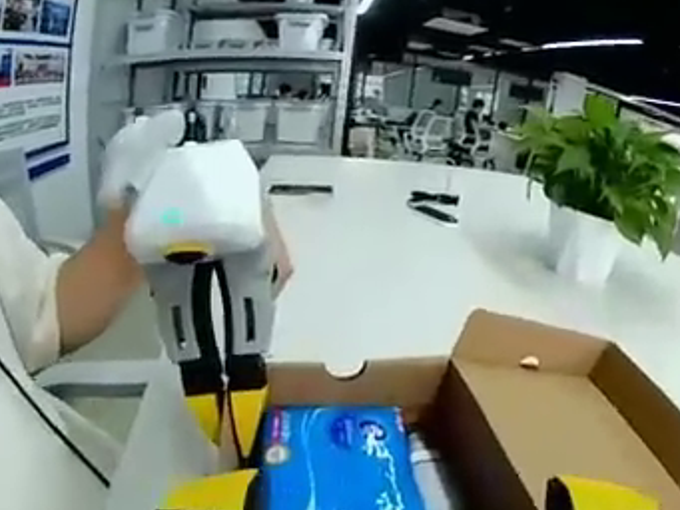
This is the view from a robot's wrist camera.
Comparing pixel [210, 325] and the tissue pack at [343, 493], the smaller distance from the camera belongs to the tissue pack at [343, 493].
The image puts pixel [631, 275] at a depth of 735 mm.
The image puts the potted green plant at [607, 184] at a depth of 572 mm.
